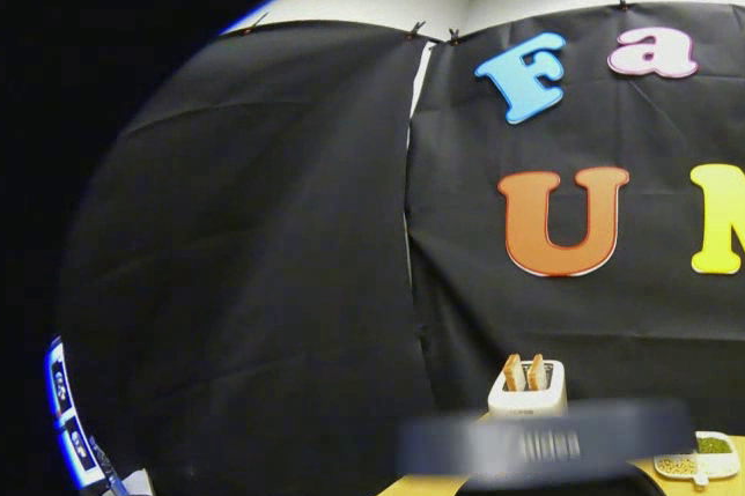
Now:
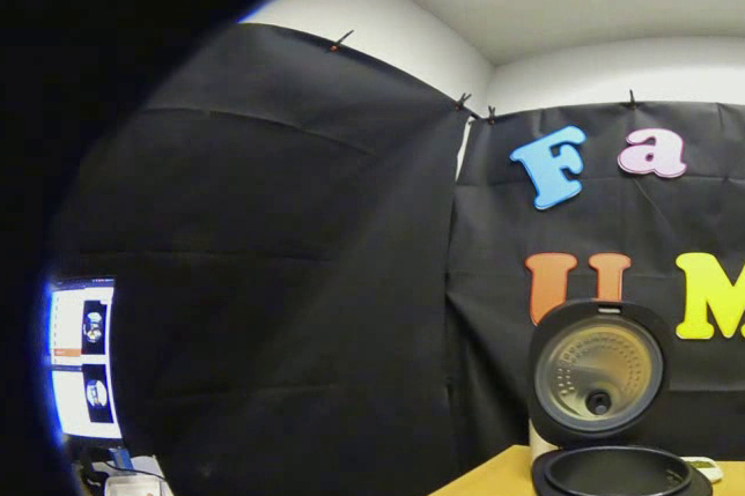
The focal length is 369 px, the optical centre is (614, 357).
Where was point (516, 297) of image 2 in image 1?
[489, 229]
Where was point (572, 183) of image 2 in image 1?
[551, 91]
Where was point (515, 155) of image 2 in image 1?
[480, 70]
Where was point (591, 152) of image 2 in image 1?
[574, 56]
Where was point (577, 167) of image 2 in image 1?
[557, 73]
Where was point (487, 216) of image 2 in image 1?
[451, 140]
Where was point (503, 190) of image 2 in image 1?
[469, 109]
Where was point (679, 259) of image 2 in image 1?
[694, 172]
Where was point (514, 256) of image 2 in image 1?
[484, 180]
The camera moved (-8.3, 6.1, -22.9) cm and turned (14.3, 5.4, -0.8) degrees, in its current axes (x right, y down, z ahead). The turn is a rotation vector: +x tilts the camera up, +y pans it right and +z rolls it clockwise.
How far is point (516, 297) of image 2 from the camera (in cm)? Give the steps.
In image 1: (489, 229)
Lens distortion: too large to triangulate
Estimated depth ≈ 106.5 cm
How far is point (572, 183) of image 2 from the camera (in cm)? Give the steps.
In image 1: (551, 91)
Lens distortion: too large to triangulate
Estimated depth ≈ 104.7 cm
